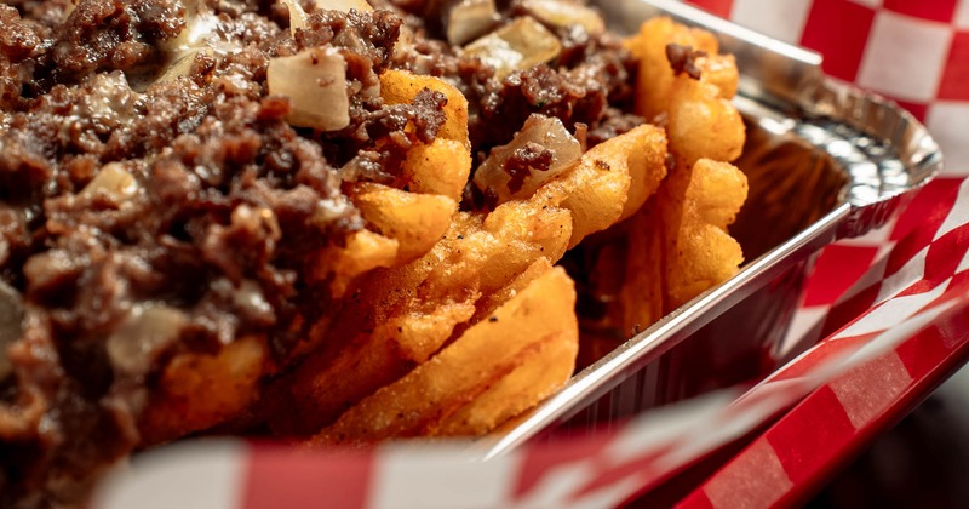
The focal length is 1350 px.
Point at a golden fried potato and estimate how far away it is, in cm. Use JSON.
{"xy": [460, 279], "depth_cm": 17.9}
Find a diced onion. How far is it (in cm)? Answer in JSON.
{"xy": [534, 178], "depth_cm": 19.2}
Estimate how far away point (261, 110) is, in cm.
17.1
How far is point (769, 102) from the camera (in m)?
0.259
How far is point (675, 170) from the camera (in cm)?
20.9
